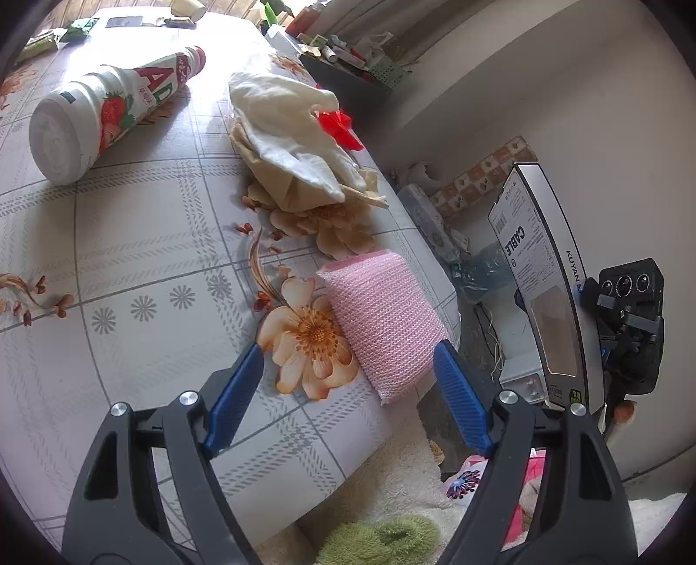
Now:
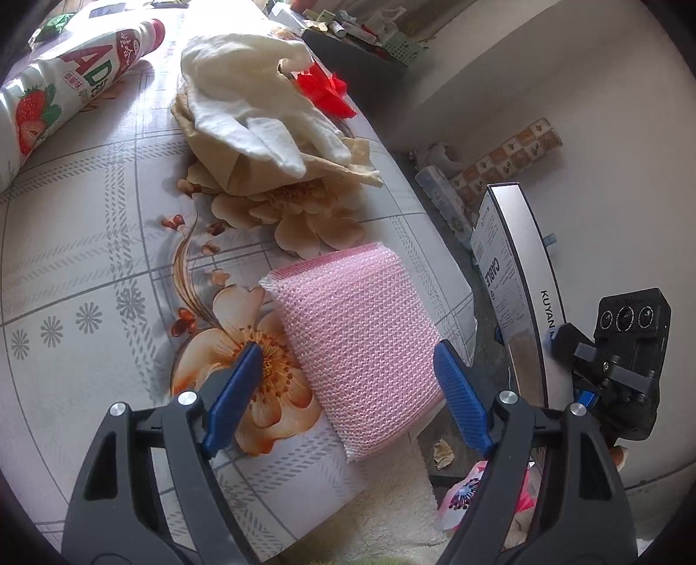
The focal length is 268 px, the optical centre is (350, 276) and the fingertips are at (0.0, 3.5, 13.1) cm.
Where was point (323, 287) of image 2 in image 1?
[361, 276]
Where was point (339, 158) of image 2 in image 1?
[358, 187]
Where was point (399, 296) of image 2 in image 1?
[407, 284]
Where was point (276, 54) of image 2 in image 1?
[312, 100]
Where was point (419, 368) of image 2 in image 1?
[424, 333]
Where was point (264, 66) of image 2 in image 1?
[300, 109]
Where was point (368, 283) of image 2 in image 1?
[388, 275]
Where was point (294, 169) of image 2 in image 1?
[339, 196]
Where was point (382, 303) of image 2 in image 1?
[397, 288]
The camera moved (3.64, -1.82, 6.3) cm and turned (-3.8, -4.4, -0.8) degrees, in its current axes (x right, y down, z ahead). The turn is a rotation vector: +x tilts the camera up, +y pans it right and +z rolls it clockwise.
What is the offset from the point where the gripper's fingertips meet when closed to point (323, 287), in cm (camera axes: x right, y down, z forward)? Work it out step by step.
Match in image 1: (361, 276)
Lens distortion: small
Corrected for the turn = (361, 276) rotated by (3.8, 4.4, 0.8) degrees = (382, 258)
Disparity in x = 382 - 323 = 59 px
Pixels from centre = 382 - 350 = 32 px
Depth = (focal length * move right - pixels from centre * move ahead) / disparity = (268 * 3.64 - 32 * 6.3) / 59 = (975.52 - 201.6) / 59 = 773.92 / 59 = 13.1 cm
Right of the camera = (x - centre x) * depth / focal length = (323 - 350) * 13.1 / 268 = -1.3 cm
Down from the camera = (y - centre y) * depth / focal length = (287 - 276) * 13.1 / 268 = 0.5 cm
From the fingertips = (right, down, depth) - fingertips = (-1.3, 0.5, 13.1) - (0.0, 3.5, 13.1) = (-1.3, -3.0, 0.0) cm
Between the fingers? no
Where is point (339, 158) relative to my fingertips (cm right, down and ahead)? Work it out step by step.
Match in image 1: (358, 187)
Lens distortion: small
Corrected for the turn = (358, 187) rotated by (3.8, 4.4, 0.8) degrees = (381, 166)
Disparity in x = 381 - 339 = 42 px
Pixels from centre = 381 - 350 = 31 px
Depth = (focal length * move right - pixels from centre * move ahead) / disparity = (268 * 3.64 - 31 * 6.3) / 42 = (975.52 - 195.3) / 42 = 780.22 / 42 = 18.6 cm
Right of the camera ≈ -0.9 cm
Down from the camera ≈ -8.8 cm
From the fingertips = (right, down, depth) - fingertips = (-0.9, -8.8, 18.6) - (0.0, 3.5, 13.1) = (-0.9, -12.3, 5.5) cm
Between the fingers? no
